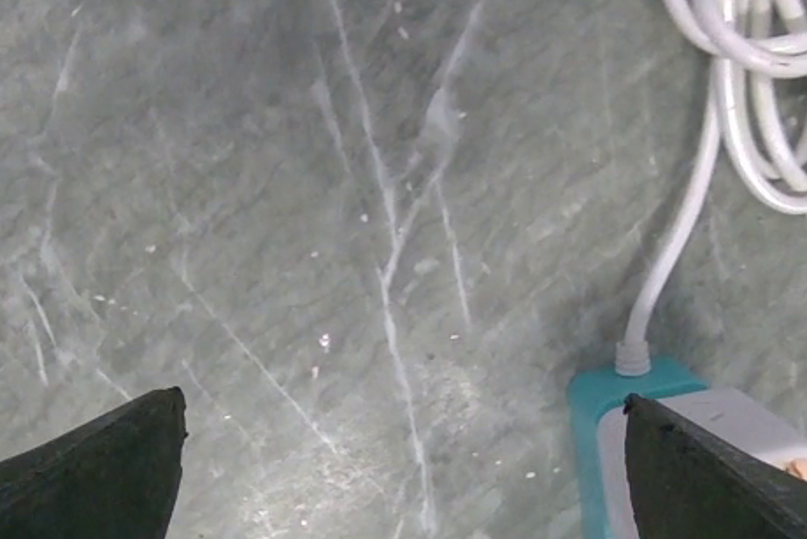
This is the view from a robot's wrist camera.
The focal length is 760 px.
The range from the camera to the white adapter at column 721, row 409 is 25.7 cm.
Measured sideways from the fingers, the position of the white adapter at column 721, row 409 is 10.4 cm right.
